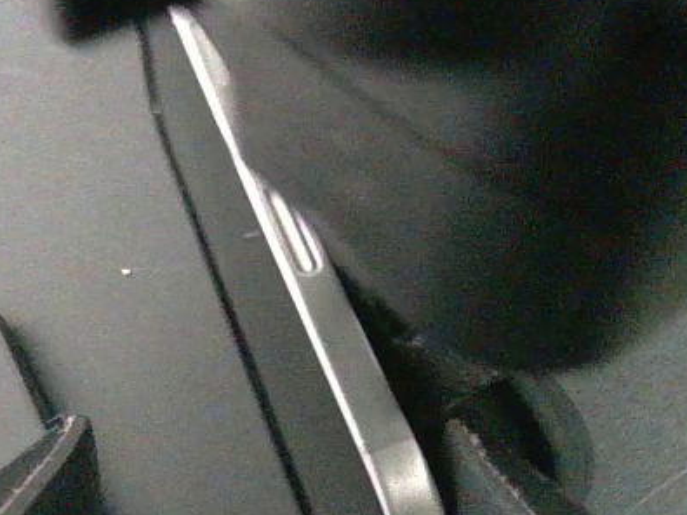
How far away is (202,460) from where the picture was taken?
0.18m

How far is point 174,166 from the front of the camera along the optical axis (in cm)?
23.5

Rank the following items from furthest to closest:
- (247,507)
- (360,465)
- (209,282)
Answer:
(209,282) → (247,507) → (360,465)

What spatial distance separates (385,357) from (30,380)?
0.15 m

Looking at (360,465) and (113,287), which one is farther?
(113,287)

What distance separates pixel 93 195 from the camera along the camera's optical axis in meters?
0.24

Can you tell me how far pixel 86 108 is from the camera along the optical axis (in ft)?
0.88

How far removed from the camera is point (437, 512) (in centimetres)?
8.9

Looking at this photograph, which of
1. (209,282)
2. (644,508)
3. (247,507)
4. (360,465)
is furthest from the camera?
(209,282)

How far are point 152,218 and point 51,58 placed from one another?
121 mm

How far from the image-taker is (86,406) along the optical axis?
20.1cm

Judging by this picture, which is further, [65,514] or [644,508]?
[644,508]

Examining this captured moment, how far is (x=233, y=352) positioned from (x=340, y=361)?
0.11 metres

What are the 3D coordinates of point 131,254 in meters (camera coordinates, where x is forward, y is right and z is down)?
(0.223, -0.071, -0.001)

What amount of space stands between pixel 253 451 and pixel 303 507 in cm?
2.0

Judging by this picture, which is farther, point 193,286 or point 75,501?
point 193,286

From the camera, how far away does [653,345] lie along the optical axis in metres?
0.16

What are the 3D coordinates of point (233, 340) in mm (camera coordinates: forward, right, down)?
(196, -32, 24)

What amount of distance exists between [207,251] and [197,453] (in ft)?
0.21

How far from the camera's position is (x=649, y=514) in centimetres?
14.6

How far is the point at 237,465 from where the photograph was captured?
17.7 cm

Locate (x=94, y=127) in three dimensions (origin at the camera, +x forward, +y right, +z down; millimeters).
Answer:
(260, -99, -51)

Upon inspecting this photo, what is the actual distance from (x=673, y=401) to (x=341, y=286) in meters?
0.09
